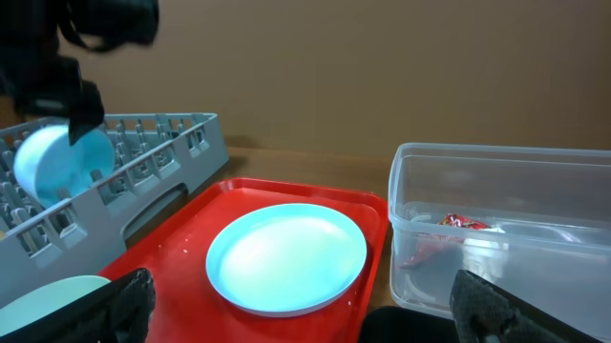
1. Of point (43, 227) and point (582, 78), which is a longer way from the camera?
Point (582, 78)
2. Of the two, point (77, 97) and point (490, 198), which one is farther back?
Point (490, 198)
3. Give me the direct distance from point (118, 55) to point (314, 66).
50.1 centimeters
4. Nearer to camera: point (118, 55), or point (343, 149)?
Point (343, 149)
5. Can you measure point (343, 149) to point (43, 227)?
49.3 centimeters
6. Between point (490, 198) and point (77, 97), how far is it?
47.8 centimeters
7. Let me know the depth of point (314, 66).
59.1 centimeters
